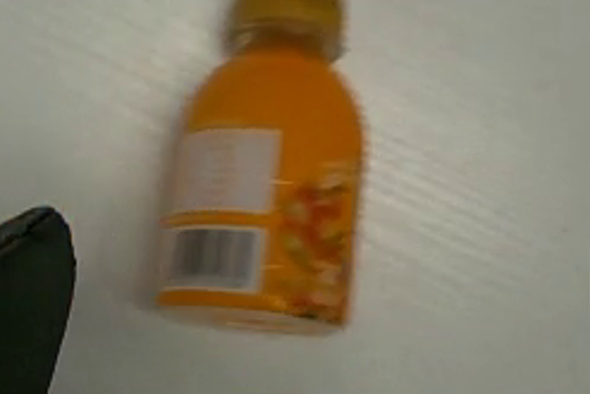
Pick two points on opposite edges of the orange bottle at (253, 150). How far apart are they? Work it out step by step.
Actual span ≈ 5.8 cm
Edges: (180, 144), (360, 161)
Span in the image = √((360 - 180)² + (161 - 144)²) = 181 px
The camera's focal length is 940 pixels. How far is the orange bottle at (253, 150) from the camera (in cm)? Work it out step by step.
Distance = focal length · actual span / span in the image = 940 · 5.8 / 181 = 30.1 cm
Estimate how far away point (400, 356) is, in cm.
36.7
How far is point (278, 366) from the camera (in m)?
0.356
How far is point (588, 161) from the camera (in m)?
0.391
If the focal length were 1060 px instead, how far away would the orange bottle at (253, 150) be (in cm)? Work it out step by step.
Distance = focal length · actual span / span in the image = 1060 · 5.8 / 181 = 34.0 cm
